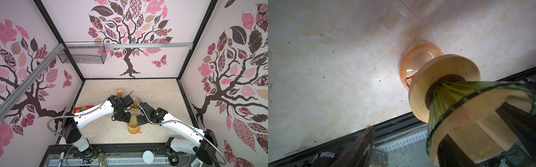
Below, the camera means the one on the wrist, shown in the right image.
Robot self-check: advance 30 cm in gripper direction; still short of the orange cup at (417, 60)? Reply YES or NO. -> NO
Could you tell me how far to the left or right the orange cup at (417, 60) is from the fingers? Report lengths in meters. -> 0.03 to the right
